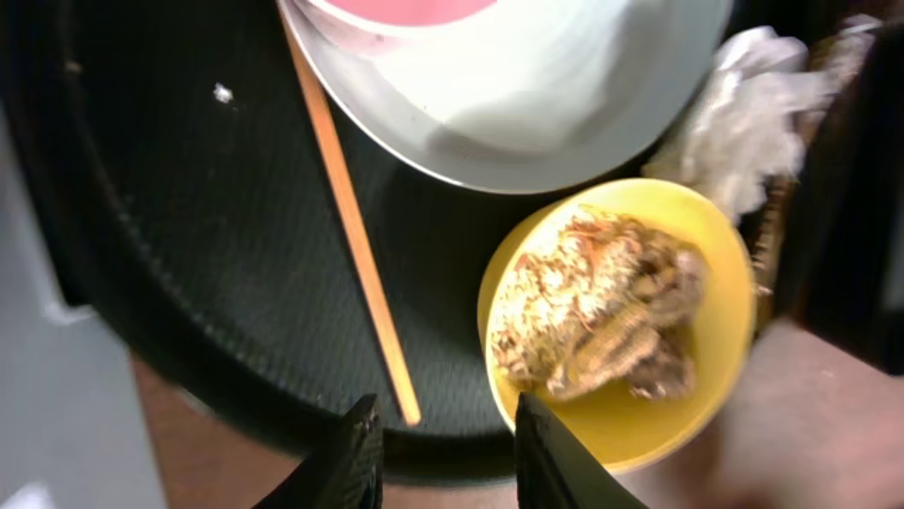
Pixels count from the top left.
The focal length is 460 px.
Q: left or right for the yellow bowl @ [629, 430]
Tell me briefly.
A: Right, judging by the image.
Q: Is the gripper going to be short of the yellow bowl even after moving 3 cm in the direction it points?
A: yes
Q: gap between jaw tips and the chopstick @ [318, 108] in cm? Answer in a sentence.
A: Distance is 13.1 cm.
Q: Teleop check: in the wrist view, should I jog up or down to line up with the yellow bowl, and how far in cm? Tell me briefly.
A: 8.7 cm down.
